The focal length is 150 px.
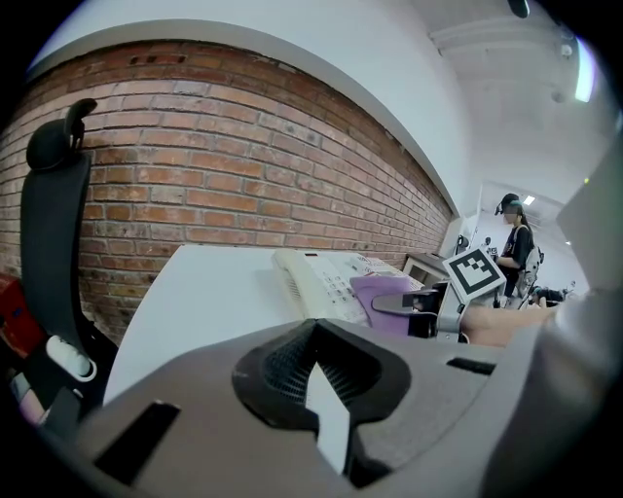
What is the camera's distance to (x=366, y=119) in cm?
55.5

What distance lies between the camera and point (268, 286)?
33.0 cm

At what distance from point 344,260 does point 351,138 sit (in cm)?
55.3

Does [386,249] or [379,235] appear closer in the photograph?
[379,235]

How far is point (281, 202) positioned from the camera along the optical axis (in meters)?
0.526

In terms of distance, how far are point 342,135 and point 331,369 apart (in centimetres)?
73.3

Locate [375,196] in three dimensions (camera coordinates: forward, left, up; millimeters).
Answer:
(760, -346, 284)

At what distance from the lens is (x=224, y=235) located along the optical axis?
0.463 metres

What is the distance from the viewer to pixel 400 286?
224 millimetres

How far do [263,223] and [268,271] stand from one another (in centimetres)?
20.7

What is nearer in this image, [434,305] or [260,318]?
[434,305]

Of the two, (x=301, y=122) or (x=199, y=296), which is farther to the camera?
(x=301, y=122)

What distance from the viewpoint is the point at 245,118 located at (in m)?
0.357

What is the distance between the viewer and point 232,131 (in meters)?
0.356

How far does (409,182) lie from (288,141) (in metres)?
0.889

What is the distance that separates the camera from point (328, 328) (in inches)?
3.49

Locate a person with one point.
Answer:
[514, 242]

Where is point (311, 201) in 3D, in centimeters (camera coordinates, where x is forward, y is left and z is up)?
(58.3, 0.8, 18.8)
